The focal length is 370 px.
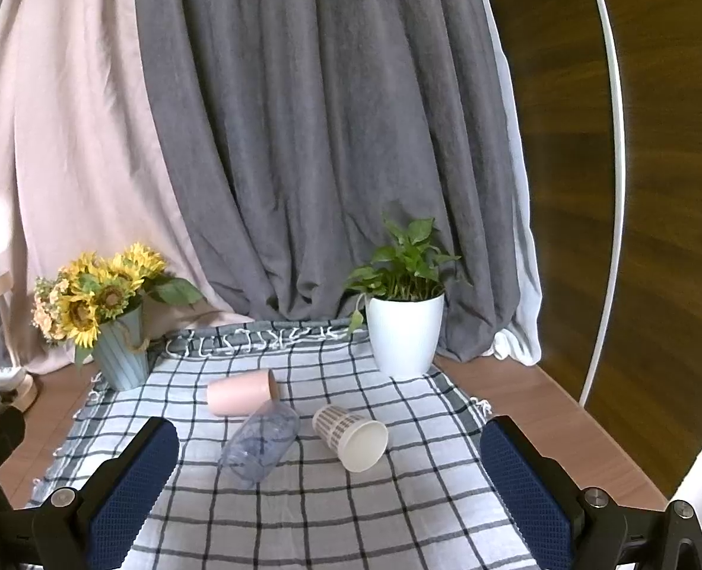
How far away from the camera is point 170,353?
72.7cm

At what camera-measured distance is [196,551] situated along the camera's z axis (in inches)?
11.76

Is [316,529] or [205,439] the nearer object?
[316,529]

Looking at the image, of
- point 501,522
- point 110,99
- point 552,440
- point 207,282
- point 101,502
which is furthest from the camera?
point 207,282

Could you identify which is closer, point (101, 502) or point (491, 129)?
point (101, 502)

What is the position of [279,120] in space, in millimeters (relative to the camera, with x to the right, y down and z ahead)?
(-131, -318, 643)

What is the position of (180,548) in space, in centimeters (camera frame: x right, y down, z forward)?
(-18.9, 29.4, 29.9)

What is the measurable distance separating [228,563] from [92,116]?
798mm

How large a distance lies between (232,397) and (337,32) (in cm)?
70.1

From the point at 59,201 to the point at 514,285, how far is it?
3.058 ft

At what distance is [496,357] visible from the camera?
69.5 centimetres

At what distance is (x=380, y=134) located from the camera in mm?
636

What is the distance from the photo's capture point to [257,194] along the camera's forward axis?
26.23 inches

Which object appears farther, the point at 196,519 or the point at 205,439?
the point at 205,439

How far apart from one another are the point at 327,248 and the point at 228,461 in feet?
1.376

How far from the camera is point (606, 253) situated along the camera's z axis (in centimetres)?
45.3

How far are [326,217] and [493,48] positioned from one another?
0.483 m

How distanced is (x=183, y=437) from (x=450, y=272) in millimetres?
564

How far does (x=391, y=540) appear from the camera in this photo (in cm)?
32.3

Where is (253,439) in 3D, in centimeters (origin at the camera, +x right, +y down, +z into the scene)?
(-14.0, 22.3, 48.3)

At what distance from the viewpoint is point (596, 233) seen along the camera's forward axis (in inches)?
18.63

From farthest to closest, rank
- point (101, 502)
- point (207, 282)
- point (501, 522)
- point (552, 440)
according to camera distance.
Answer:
1. point (207, 282)
2. point (552, 440)
3. point (501, 522)
4. point (101, 502)

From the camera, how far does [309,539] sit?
1.077 ft
